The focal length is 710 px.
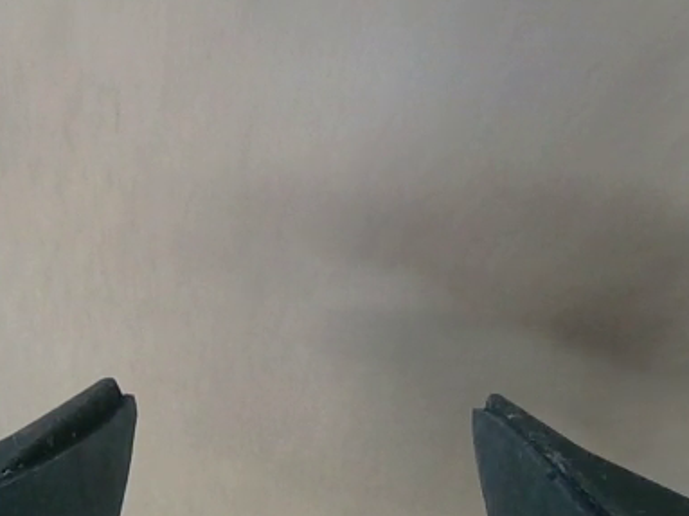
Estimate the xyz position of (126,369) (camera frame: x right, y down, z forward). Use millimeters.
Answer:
(-80, 41, 255)

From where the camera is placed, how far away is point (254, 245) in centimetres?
21.8

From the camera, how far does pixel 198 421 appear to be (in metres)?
0.25

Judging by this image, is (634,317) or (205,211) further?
(205,211)

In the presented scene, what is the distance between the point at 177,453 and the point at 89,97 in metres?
0.13

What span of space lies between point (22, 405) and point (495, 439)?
227 mm

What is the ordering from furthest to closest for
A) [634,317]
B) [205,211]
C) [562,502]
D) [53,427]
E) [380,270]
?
[205,211]
[380,270]
[634,317]
[53,427]
[562,502]

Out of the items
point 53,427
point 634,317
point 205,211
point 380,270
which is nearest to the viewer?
point 53,427

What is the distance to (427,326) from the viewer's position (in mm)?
200

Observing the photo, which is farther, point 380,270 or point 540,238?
point 380,270

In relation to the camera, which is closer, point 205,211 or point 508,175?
point 508,175

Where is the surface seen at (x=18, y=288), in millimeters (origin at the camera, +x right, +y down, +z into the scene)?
(-126, 12, 269)

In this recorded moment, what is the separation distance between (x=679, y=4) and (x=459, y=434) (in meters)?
0.12

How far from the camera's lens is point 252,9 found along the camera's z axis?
0.655 ft

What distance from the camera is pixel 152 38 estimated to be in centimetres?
21.6

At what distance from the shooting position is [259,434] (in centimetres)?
23.6

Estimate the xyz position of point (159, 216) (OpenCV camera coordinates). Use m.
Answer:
(-0.061, -0.013, 0.231)

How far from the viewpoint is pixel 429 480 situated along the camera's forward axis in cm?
21.1

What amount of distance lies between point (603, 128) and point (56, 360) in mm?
212

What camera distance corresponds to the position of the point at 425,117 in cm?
18.6

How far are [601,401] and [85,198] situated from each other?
0.582ft

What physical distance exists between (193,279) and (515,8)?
127 millimetres

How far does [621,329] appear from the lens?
0.580ft
